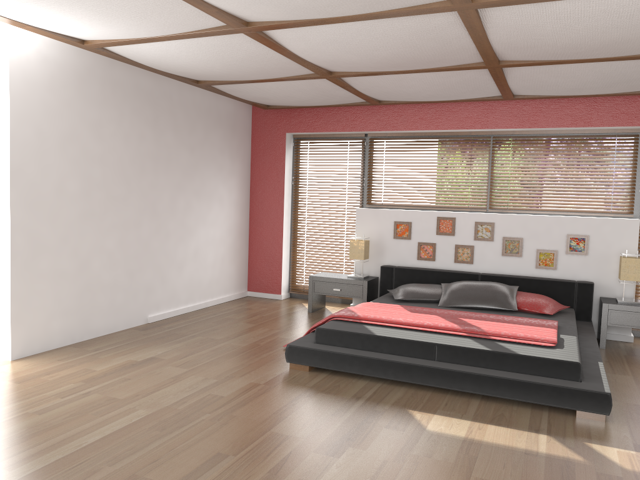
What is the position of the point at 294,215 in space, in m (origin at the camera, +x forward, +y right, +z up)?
(7.11, -0.33, 0.32)

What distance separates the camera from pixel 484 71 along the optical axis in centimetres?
456

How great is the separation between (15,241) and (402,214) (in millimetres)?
3862

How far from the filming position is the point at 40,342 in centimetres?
437

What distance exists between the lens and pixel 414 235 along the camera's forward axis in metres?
6.22

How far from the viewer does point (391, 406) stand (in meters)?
3.48

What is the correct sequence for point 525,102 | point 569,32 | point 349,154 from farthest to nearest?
point 349,154 > point 525,102 > point 569,32

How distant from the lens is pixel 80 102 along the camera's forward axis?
4591mm

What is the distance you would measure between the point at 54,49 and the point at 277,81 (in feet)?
6.13

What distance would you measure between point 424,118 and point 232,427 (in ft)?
14.0

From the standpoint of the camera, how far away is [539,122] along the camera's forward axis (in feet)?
18.8

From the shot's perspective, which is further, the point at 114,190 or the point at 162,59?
the point at 114,190

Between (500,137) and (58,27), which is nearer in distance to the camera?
(58,27)

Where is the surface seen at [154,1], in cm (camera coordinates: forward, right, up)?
(309, -92, 133)

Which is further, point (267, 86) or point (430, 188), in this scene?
point (430, 188)

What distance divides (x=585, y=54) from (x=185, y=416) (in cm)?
354

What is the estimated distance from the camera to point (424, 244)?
6.17 m

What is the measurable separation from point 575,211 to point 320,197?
9.56 feet

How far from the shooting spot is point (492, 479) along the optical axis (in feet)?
8.54

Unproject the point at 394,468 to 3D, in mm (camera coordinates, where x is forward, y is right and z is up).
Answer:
(2672, 360, -1101)

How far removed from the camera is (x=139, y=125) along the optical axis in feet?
17.2

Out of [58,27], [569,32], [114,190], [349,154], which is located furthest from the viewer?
[349,154]

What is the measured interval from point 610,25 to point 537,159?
2881mm
